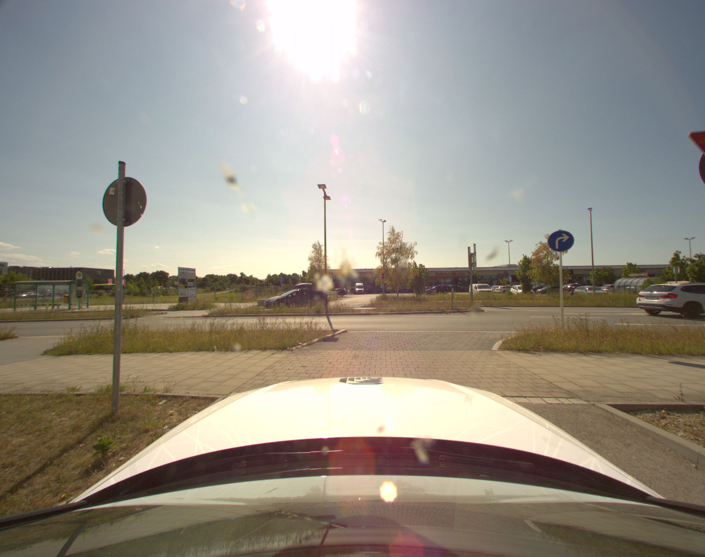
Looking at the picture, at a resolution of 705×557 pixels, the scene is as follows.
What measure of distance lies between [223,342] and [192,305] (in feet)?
58.2

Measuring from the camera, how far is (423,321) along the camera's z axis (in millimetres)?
11314

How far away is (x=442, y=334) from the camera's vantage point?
8.25 meters

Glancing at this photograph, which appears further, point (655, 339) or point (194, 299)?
point (194, 299)

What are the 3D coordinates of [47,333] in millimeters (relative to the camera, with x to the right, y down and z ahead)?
(-12625, 2258, 10753)

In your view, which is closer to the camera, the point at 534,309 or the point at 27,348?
the point at 27,348

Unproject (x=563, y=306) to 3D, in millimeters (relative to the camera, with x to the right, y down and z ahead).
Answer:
(14555, 2053, 18653)

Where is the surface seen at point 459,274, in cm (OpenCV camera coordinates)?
(2877, -61, 7422)

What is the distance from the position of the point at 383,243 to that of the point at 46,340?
978 inches

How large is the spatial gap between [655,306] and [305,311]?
1660 cm

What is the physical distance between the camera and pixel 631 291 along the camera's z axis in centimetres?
1300

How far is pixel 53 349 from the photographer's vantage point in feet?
23.5

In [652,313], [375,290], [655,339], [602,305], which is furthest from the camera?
[375,290]

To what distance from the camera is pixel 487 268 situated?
229ft

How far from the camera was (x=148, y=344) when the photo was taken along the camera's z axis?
23.0 feet

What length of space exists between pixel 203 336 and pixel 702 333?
13.9m

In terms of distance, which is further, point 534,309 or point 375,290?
point 375,290

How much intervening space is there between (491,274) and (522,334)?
75428mm

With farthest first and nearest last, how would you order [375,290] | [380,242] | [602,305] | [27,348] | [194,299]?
1. [375,290]
2. [380,242]
3. [194,299]
4. [602,305]
5. [27,348]

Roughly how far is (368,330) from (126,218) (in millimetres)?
7342

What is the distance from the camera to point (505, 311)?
15152mm

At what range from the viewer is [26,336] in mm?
10144

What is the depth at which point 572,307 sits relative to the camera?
57.8 ft
